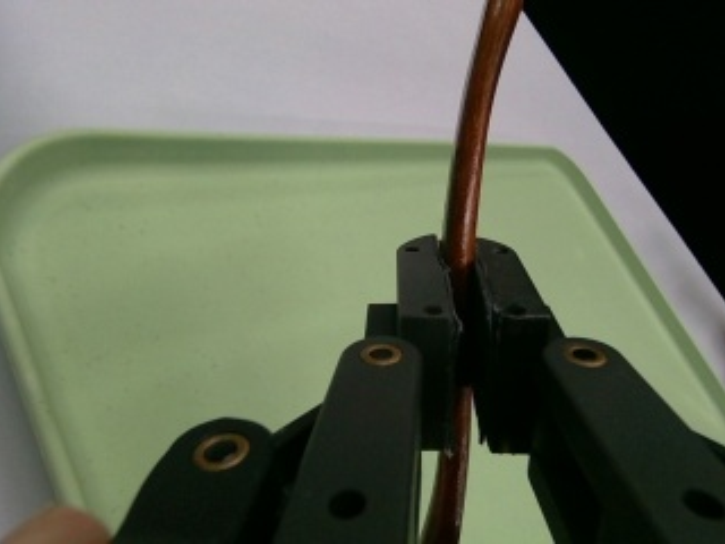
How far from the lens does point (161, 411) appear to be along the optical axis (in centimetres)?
12.8

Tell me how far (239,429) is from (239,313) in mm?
94

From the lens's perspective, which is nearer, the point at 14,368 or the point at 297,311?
the point at 14,368

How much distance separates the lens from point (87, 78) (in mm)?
167

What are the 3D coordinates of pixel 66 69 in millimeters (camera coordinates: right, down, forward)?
(-94, -65, 164)

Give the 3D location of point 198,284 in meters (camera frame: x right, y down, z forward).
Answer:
(-0.049, 0.004, 0.151)

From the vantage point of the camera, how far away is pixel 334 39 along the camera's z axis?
0.274 m

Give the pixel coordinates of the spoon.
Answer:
(476, 148)

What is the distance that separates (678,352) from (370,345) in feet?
1.177

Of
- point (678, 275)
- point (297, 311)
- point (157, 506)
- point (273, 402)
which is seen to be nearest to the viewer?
point (157, 506)

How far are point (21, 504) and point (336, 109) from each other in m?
0.194

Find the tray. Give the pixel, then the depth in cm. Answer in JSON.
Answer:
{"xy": [205, 284], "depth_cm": 15.2}

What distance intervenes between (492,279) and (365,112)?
18.9 cm

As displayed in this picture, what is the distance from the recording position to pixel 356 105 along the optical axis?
0.255 meters

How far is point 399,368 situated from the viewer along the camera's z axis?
0.071m

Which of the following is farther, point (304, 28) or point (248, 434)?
point (304, 28)

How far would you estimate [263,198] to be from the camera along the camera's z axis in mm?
182

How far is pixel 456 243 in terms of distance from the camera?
98 millimetres

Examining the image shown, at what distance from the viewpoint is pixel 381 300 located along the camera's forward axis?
0.192 meters
